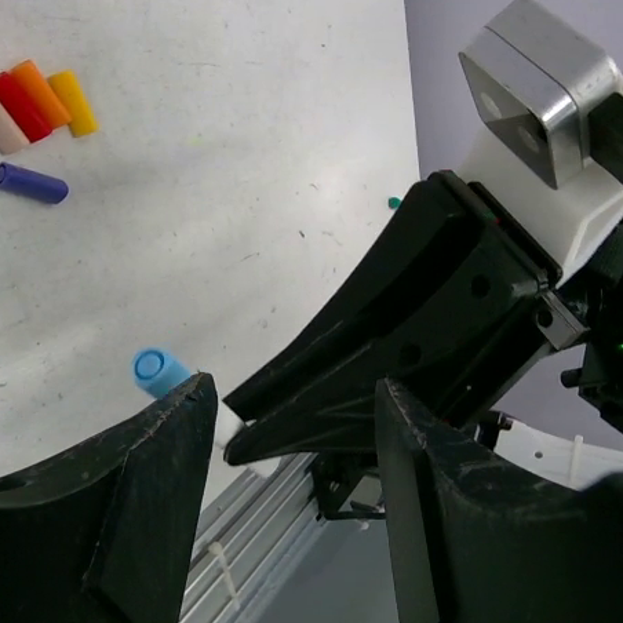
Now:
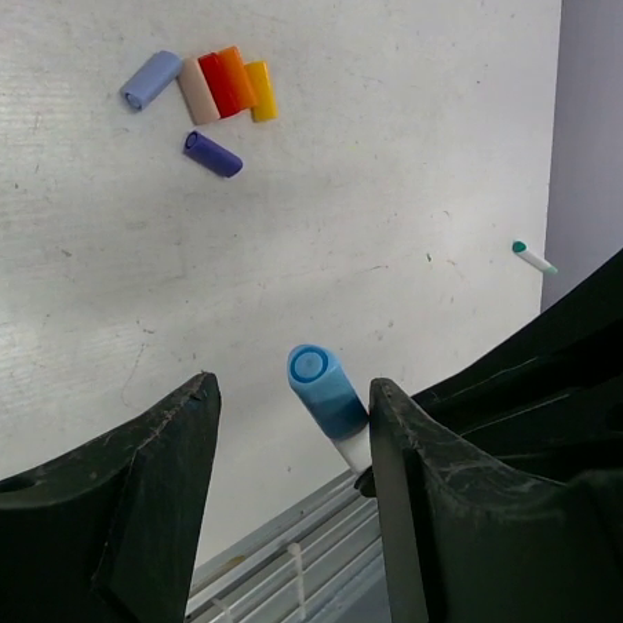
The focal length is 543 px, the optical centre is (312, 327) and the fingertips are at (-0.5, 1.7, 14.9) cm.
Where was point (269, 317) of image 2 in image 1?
[137, 336]
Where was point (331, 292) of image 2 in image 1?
[202, 294]
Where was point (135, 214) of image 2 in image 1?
out of view
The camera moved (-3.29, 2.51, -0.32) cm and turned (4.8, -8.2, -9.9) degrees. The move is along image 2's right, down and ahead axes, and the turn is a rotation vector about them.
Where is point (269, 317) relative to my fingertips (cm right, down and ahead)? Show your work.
Match in image 1: (137, 336)
Lens distortion: small
With the camera's turn undone = (137, 336) rotated by (-4.8, 8.2, 9.9) degrees = (216, 358)
Parallax in x = 216 - 269 = -53 px
Pixels from centre = 216 - 312 = -96 px
Depth = (focal length · move right - pixels from centre · move ahead) / parallax = (543 · (-3.29) - (-96) · (-0.32)) / (-53) = (-1786.47 - 30.72) / (-53) = -1817.19 / (-53) = 34.3 cm
Right of the camera = (x - centre x) · depth / focal length = (269 - 312) · 34.3 / 543 = -2.7 cm
Down from the camera = (y - centre y) · depth / focal length = (317 - 327) · 34.3 / 543 = -0.6 cm
Offset = (right, down, depth) - fingertips = (-2.7, -0.6, 34.3) - (-0.5, 1.7, 14.9) = (-2.2, -2.3, 19.4) cm
Would the fingertips close on that exact spot? no
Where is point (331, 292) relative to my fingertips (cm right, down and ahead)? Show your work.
Match in image 1: (202, 294)
Lens distortion: small
With the camera's turn undone = (202, 294) rotated by (-4.8, 8.2, 9.9) degrees = (284, 328)
Parallax in x = 284 - 331 = -47 px
Pixels from centre = 284 - 312 = -28 px
Depth = (focal length · move right - pixels from centre · move ahead) / parallax = (543 · (-3.29) - (-28) · (-0.32)) / (-47) = (-1786.47 - 8.96) / (-47) = -1795.43 / (-47) = 38.2 cm
Right of the camera = (x - centre x) · depth / focal length = (331 - 312) · 38.2 / 543 = 1.3 cm
Down from the camera = (y - centre y) · depth / focal length = (292 - 327) · 38.2 / 543 = -2.5 cm
Offset = (right, down, depth) - fingertips = (1.3, -2.5, 38.2) - (-0.5, 1.7, 14.9) = (1.8, -4.2, 23.3) cm
Would the fingertips close on that exact spot? no
